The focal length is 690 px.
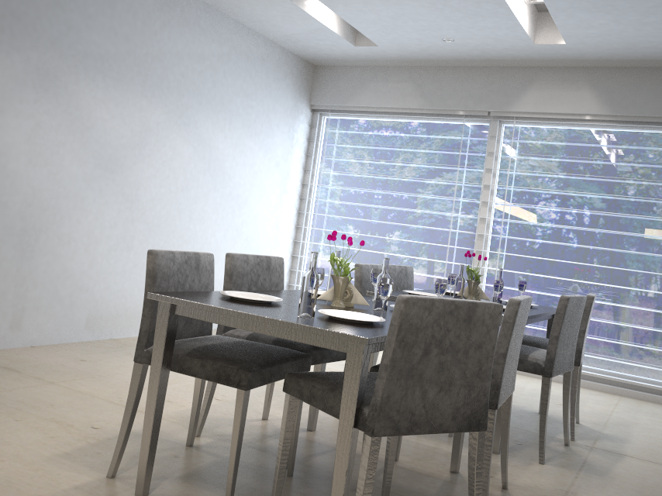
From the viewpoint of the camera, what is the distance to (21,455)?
2.43m

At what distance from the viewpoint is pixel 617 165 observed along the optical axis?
5.39 meters

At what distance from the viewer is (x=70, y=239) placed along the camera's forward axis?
428cm

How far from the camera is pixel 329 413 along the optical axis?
78.8 inches

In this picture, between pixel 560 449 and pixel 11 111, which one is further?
pixel 11 111

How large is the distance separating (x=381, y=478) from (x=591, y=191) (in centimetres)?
364

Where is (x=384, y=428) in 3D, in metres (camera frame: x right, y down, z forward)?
(0.14, 0.48, 1.85)

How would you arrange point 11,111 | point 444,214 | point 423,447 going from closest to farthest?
point 423,447 → point 11,111 → point 444,214

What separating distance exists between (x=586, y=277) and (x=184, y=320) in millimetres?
3921

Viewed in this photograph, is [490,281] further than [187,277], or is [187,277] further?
[490,281]

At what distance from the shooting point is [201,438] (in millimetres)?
2872

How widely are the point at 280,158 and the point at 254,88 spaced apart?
75 centimetres

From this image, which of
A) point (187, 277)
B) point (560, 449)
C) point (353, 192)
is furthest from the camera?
point (353, 192)

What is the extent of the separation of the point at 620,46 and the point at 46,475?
4.45m

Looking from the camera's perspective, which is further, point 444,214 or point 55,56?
point 444,214

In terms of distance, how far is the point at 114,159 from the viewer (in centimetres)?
449

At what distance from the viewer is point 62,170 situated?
414 cm

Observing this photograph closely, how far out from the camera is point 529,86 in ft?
18.3

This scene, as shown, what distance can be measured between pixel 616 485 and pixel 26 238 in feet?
10.9

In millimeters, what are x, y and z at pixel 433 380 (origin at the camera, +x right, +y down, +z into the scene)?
(284, 363, 1923)

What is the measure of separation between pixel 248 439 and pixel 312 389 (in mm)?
977

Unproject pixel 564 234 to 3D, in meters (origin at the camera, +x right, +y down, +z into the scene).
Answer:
(1.90, -0.11, 5.56)

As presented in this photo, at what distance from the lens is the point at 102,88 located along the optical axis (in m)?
4.32
